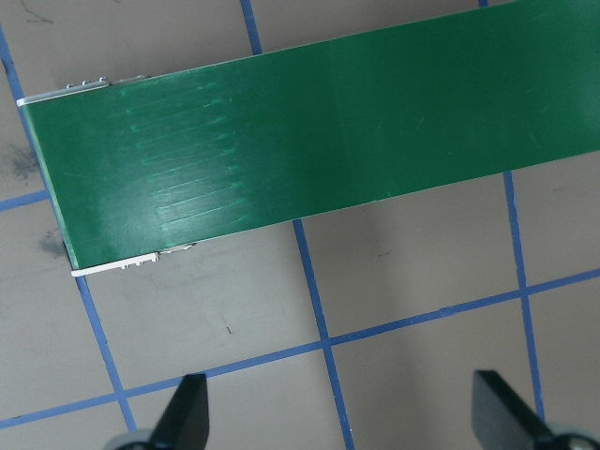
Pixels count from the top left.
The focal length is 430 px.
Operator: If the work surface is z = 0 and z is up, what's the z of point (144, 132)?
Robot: 6.7 cm
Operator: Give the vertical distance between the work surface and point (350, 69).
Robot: 6.5 cm
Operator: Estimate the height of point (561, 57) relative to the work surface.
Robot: 6.7 cm
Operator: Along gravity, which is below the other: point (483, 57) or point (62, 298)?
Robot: point (62, 298)
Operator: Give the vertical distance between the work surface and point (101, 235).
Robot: 7.0 cm
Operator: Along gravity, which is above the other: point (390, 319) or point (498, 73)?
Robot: point (498, 73)
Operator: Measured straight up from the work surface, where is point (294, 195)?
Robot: 6.9 cm
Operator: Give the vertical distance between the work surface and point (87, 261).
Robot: 7.1 cm
